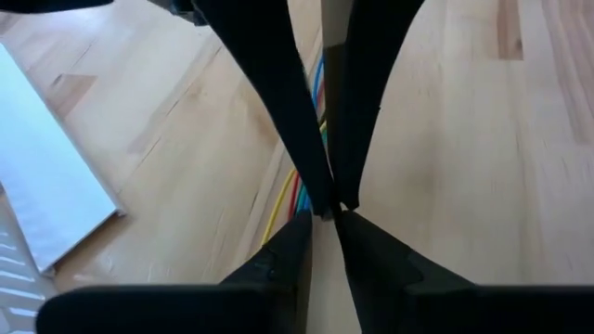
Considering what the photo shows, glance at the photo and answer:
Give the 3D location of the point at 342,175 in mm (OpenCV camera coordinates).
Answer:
(14, 2, 97)

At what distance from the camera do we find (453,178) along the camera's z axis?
15.7cm

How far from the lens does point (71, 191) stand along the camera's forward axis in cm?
19.1

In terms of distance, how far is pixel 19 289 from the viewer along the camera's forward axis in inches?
5.58

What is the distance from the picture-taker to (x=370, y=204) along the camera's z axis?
0.158 m

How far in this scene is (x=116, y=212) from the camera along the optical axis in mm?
184

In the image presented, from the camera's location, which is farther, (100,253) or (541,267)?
(100,253)

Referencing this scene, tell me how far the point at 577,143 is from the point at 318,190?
0.487 feet

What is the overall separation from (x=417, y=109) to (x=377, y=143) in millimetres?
34

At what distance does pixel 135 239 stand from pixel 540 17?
299mm

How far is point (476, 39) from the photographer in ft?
0.667

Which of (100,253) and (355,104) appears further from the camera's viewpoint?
(100,253)

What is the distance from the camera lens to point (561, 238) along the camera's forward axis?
5.27 inches

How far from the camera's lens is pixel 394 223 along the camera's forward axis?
0.496 feet

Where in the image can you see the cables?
(299,189)

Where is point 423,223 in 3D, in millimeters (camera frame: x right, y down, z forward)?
(62, 26, 149)

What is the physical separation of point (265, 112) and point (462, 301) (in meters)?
0.180

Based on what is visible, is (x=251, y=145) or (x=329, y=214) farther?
(x=251, y=145)
